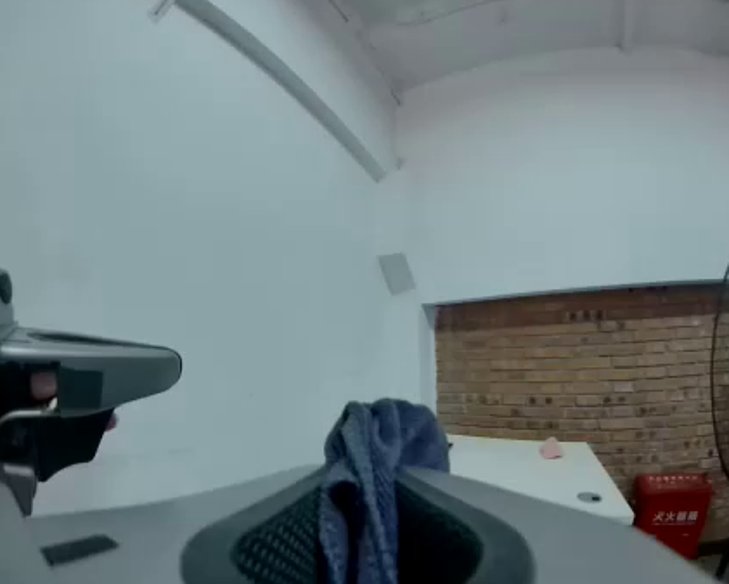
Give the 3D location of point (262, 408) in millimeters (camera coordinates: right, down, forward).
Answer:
(-286, 315, 645)

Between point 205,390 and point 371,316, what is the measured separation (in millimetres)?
835

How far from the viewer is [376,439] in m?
0.10

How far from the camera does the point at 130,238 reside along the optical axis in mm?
435

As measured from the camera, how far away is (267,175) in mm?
805

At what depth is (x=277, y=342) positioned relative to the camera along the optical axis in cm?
74.2

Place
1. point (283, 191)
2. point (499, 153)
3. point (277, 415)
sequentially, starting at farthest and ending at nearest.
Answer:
point (499, 153) → point (283, 191) → point (277, 415)

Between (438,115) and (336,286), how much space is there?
1455 millimetres

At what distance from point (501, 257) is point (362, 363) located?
84.9 cm

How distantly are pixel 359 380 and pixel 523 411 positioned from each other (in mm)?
858

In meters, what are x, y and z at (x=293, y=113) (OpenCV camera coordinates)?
(-0.276, -0.723, 0.956)

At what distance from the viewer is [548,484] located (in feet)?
1.75

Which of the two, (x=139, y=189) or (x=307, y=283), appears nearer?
(x=139, y=189)

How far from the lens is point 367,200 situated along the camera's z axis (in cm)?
138.7

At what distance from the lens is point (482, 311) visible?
4.461 feet

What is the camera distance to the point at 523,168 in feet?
4.10

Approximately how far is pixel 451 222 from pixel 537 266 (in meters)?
0.51

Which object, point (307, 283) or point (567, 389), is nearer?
point (307, 283)

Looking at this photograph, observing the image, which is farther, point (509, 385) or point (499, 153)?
point (499, 153)

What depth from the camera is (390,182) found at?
1437 millimetres

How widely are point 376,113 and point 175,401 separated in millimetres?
1809

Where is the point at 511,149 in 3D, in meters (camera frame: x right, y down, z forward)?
(0.811, -0.817, 1.305)

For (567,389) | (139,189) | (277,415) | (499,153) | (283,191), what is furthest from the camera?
(499,153)
